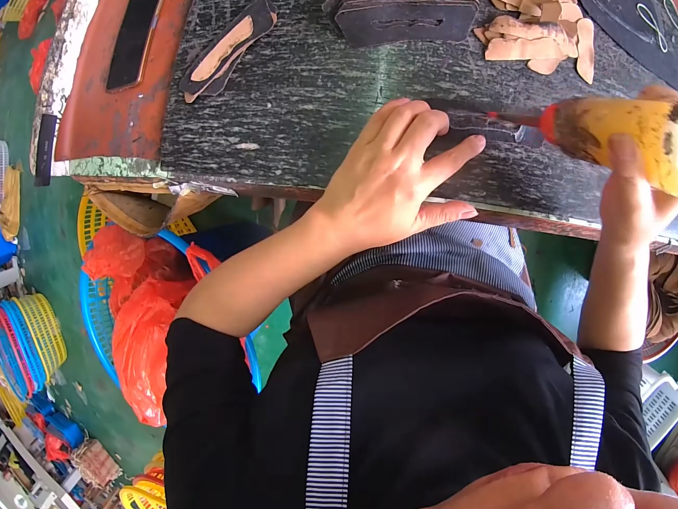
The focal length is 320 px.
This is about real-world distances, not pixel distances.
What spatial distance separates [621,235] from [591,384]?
0.354ft

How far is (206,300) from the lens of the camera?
11.63 inches

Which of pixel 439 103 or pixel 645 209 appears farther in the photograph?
pixel 439 103

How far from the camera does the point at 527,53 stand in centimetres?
22.0

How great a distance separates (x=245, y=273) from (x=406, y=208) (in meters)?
0.151

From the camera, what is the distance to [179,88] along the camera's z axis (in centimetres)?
28.3

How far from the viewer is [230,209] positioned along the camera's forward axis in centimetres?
111.7

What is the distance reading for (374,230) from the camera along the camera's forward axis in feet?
0.853

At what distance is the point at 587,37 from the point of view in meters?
0.202

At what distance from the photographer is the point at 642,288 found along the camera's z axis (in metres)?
0.195

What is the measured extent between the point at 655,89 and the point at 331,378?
289 millimetres

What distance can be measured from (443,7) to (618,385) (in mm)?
385

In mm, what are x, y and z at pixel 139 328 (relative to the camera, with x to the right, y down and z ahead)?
(-414, 150, 554)

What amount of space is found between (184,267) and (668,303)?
1345 mm

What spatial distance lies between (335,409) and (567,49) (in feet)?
1.236

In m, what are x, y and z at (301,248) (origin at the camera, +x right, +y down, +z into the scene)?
(-0.032, -0.005, 0.273)

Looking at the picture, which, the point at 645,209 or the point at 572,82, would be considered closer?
the point at 645,209

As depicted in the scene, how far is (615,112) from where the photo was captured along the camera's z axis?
4.29 inches

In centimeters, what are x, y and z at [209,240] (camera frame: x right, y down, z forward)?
(-52.3, -5.0, 121.8)

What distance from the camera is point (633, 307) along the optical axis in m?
0.202
